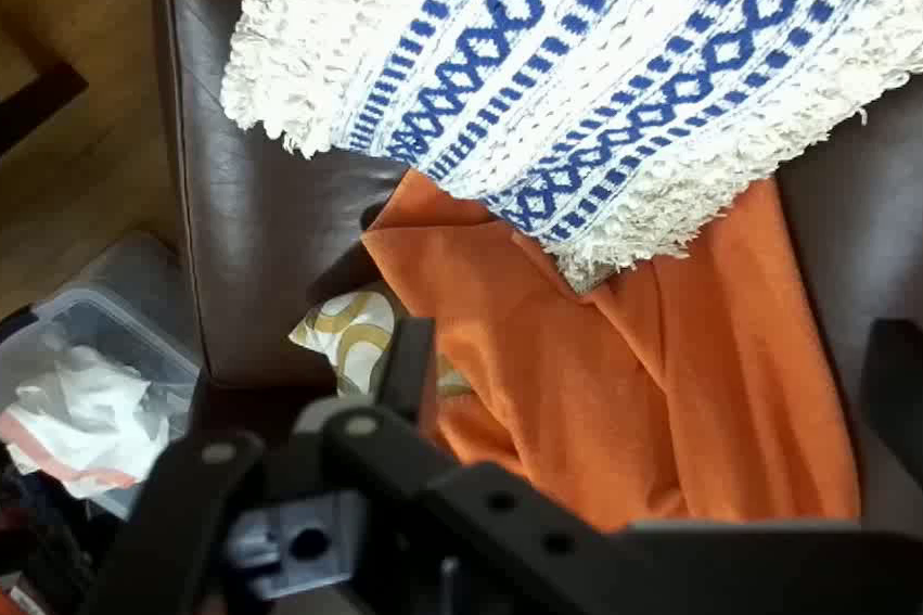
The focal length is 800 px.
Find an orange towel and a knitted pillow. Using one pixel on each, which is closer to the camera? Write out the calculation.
Orange towel: at (654, 400), depth ≈ 77.1 cm
Knitted pillow: at (587, 35), depth ≈ 54.3 cm
Compare the depths: 54.3 < 77.1
Answer: knitted pillow
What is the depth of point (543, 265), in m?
0.83
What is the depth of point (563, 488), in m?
0.75
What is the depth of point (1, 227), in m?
1.39
